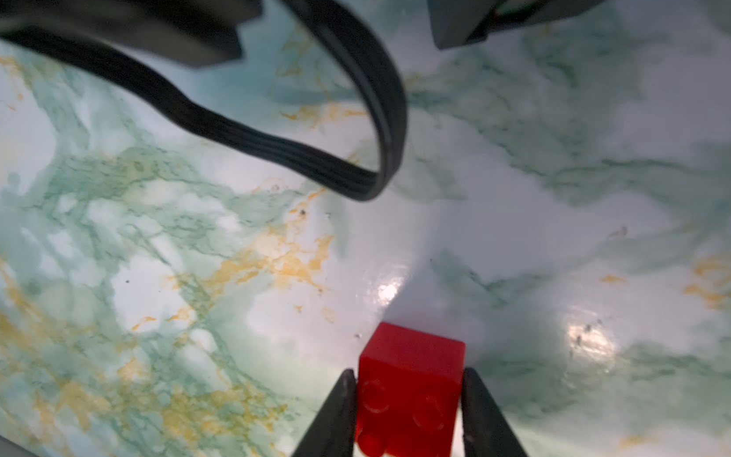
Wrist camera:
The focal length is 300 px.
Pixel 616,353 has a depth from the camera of 8.2 centimeters.
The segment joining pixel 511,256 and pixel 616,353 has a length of 4.1 centimeters.
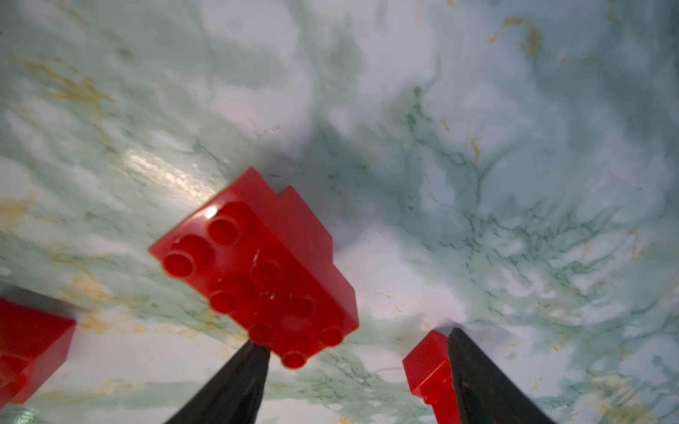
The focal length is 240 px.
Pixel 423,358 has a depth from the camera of 14.5 centimeters.
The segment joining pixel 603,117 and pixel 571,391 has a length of 21.6 centimeters.
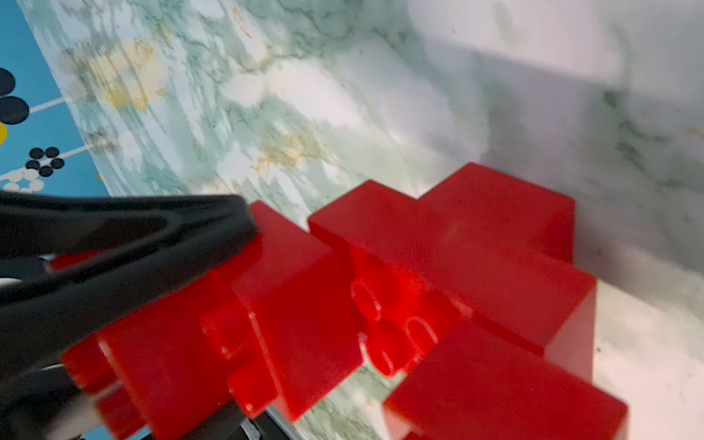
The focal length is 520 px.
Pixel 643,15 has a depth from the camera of 7.5 centimeters.
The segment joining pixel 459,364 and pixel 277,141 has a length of 15.1 centimeters.
